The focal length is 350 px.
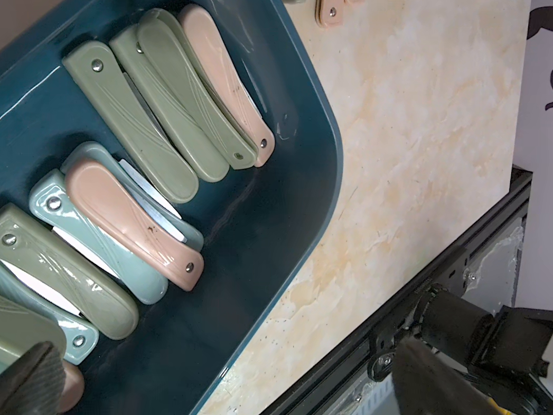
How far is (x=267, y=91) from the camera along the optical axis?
0.205m

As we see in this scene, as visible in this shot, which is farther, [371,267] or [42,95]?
[371,267]

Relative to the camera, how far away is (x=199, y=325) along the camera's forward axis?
0.201 meters

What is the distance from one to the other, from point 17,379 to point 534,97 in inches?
28.90

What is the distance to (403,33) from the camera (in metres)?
0.320

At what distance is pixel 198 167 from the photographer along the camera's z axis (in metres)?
0.203

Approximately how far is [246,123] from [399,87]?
0.638 ft

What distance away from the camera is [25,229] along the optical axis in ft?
0.489

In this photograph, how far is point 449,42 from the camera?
0.375m

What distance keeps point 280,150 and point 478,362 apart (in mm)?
327

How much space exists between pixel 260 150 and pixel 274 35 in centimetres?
6.9

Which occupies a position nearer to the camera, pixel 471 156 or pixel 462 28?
pixel 462 28

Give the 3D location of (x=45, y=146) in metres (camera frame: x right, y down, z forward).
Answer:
(-0.112, -0.027, 0.154)

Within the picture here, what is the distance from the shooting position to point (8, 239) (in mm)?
146

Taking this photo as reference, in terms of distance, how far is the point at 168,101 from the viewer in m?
0.181

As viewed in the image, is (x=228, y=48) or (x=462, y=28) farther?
(x=462, y=28)

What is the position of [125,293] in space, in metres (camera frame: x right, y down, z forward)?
(-0.086, 0.045, 0.196)
